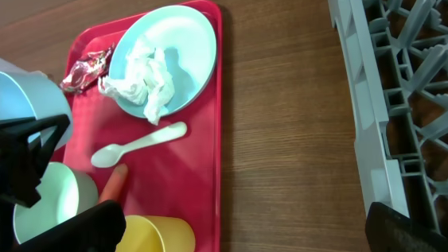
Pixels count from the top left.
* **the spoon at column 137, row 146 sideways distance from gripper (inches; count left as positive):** +6.0
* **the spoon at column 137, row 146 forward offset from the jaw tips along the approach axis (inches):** 9.8
